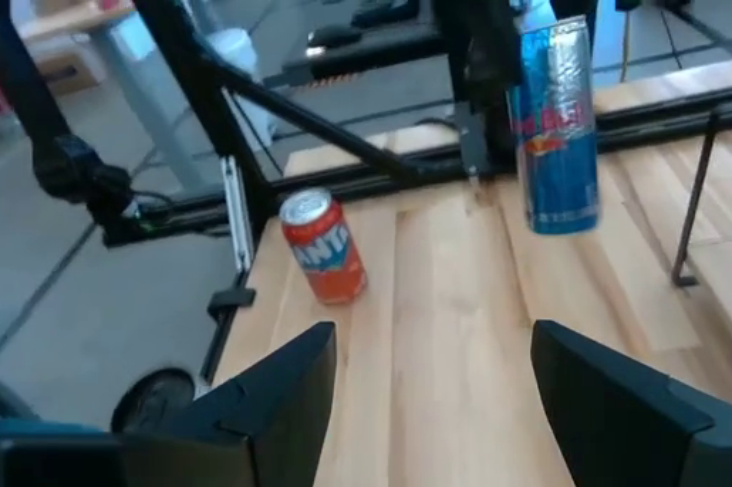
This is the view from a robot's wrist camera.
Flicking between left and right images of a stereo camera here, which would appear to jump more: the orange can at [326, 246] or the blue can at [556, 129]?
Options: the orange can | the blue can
the blue can
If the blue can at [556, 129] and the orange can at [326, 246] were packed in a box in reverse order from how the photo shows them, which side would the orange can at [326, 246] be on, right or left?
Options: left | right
right
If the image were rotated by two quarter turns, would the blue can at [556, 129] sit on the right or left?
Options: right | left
left
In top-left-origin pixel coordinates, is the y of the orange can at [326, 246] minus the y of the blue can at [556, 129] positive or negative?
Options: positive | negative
positive
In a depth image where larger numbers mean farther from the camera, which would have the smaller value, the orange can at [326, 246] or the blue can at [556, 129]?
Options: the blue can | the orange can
the blue can
